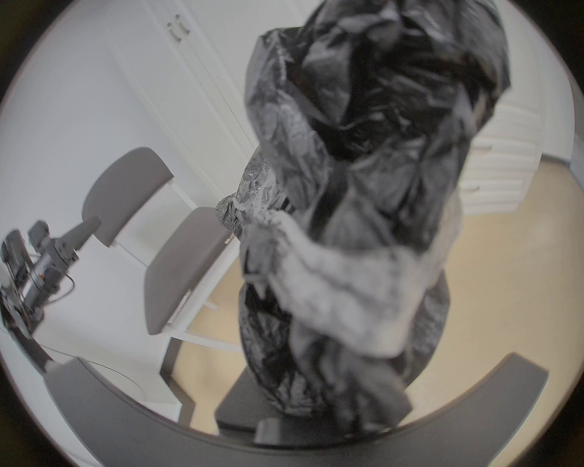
Q1. quick check: pixel <218, 358> or pixel <176, 326> closer to cam?
A1. pixel <176, 326>

Q2. Pick the farther one: pixel <226, 295> or pixel <217, 174>.
A2. pixel <226, 295>

Q3. For this image, is the camera closer to pixel <206, 332> or not, when compared with pixel <240, 127>? Reply YES or NO.
A3. NO

Q4. What's the straight distance from pixel <218, 358> over to pixel <240, 127> in mm?
A4. 1016 mm

Q5. Pixel <246, 134> is how far from the camera in mm?
A5. 521 mm

Q6. Length of the straight line joining pixel <217, 174> and pixel <206, 332> in mm?
A6. 845 mm

Q7. What is the direct line distance between pixel <246, 134> and pixel <226, 295> in mm?
A7. 819 mm

